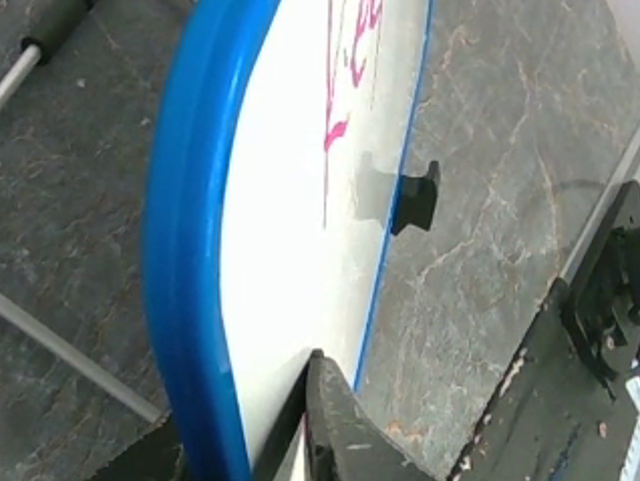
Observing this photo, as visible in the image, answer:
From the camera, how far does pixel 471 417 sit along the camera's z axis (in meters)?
0.379

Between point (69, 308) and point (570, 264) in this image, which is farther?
point (570, 264)

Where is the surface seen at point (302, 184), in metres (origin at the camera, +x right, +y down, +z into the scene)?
(-0.002, -0.007, 0.106)

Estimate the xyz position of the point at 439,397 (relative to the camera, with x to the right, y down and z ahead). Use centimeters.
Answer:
(5.4, 7.2, 36.2)

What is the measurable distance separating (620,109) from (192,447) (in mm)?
670

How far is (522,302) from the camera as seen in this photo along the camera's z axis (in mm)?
449

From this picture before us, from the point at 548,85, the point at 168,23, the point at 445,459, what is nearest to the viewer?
the point at 168,23

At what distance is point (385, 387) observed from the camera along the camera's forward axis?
1.095 feet

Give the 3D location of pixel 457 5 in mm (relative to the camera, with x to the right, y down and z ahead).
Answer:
(82, -142, 487)

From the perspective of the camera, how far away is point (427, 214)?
35.2 centimetres

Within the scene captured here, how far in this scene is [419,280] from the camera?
1.233 feet

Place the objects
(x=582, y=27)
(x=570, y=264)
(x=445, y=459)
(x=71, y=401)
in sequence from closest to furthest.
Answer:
(x=71, y=401) < (x=445, y=459) < (x=570, y=264) < (x=582, y=27)

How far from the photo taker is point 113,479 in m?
0.087

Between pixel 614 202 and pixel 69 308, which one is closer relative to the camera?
pixel 69 308

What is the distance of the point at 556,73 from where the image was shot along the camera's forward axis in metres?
0.584

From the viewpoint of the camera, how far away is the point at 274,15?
0.071 meters

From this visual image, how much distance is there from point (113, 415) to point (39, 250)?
53mm

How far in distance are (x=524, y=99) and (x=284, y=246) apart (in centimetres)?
45.8

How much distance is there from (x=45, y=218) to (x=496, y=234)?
280 mm

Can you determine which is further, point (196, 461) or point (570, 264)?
point (570, 264)

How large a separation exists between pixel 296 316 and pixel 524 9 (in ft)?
1.670

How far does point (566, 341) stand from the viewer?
475mm

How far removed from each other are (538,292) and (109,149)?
0.295 metres
